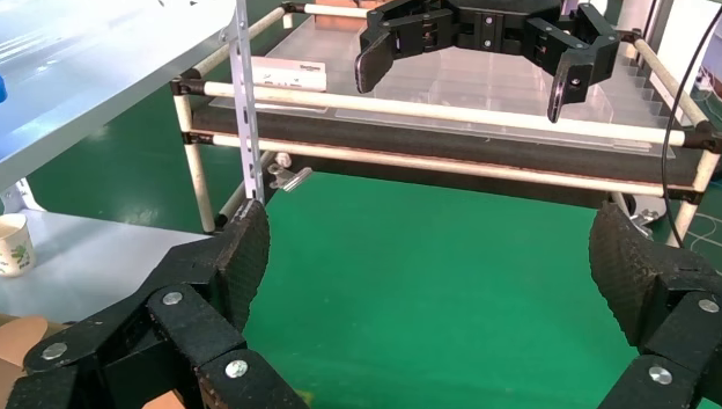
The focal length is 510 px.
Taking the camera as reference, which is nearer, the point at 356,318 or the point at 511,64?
the point at 356,318

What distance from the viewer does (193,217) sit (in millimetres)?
2111

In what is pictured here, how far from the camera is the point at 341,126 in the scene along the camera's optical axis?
1029 millimetres

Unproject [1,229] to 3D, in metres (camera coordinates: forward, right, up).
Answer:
(0.809, -0.542, -0.038)

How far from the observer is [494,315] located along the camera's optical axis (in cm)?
60.4

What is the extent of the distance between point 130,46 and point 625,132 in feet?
2.59

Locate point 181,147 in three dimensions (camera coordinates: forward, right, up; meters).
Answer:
(2.541, -0.873, 0.280)

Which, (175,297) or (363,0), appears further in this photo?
(363,0)

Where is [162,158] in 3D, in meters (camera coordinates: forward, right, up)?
(2.462, -0.931, 0.221)

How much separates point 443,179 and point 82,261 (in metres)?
0.66

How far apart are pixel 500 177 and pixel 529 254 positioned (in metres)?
0.31

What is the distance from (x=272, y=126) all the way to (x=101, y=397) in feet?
3.25

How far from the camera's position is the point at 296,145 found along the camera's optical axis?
1044 mm

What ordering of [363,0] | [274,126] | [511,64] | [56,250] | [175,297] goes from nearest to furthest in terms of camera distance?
[175,297] → [56,250] → [274,126] → [511,64] → [363,0]

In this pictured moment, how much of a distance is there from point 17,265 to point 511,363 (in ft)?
2.46

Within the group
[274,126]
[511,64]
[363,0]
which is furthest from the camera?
[363,0]

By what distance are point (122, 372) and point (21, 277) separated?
2.862ft

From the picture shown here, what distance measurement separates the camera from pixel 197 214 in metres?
2.13

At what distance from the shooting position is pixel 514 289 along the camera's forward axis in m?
0.64

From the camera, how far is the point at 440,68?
1.21m

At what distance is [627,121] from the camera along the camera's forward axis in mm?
991

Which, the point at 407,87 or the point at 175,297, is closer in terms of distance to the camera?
the point at 175,297

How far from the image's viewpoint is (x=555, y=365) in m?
0.54
